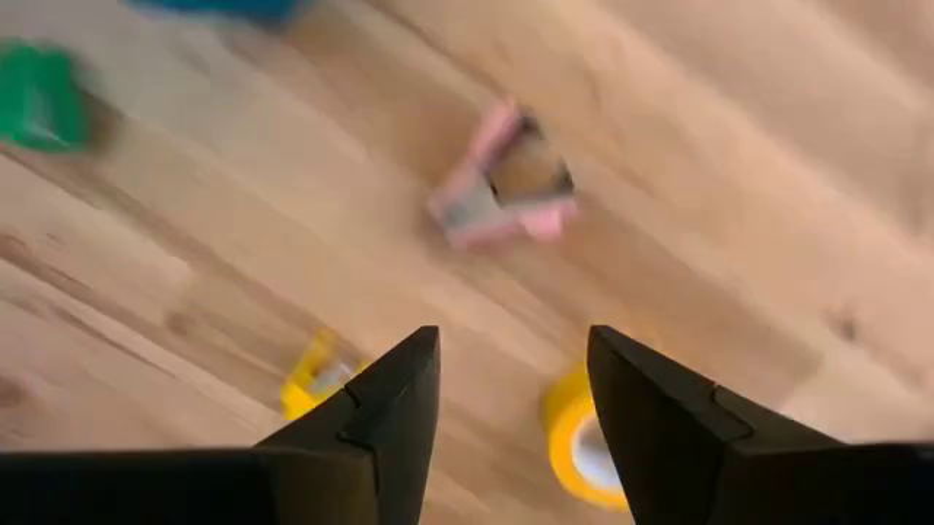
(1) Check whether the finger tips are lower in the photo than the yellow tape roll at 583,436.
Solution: no
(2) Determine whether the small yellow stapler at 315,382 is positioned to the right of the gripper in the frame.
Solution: no
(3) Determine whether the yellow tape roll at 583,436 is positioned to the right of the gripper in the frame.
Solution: yes
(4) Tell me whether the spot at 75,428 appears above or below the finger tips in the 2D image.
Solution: below
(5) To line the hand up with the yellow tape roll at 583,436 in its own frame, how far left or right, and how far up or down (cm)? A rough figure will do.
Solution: right 4 cm and down 10 cm
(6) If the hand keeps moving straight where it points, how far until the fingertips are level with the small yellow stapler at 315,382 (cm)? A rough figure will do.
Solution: 9 cm
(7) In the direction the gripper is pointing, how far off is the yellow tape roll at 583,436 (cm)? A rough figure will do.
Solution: 8 cm
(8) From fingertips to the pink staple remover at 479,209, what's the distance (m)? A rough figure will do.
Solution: 0.10 m
